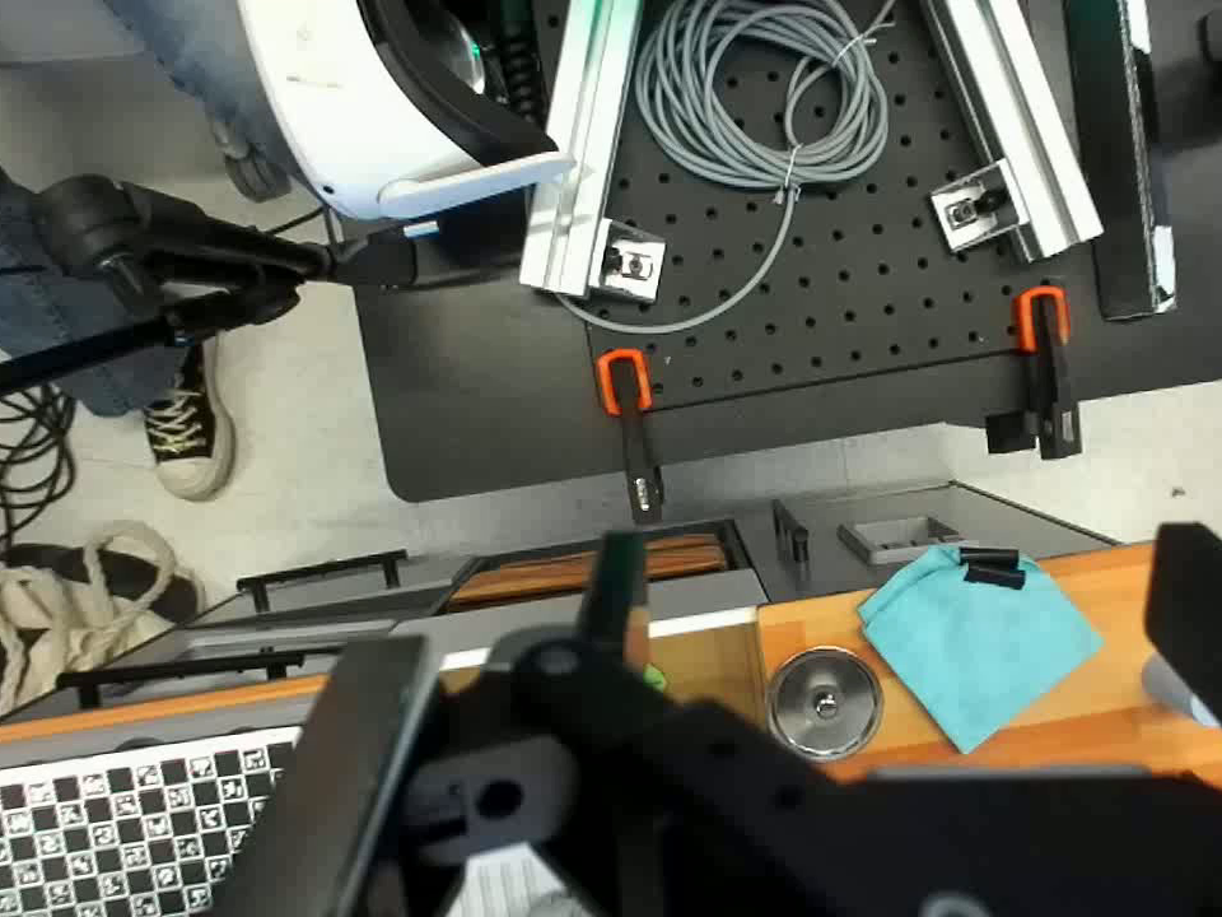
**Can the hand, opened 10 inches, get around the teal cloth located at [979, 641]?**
yes

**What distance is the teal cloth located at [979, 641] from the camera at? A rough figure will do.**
30 inches

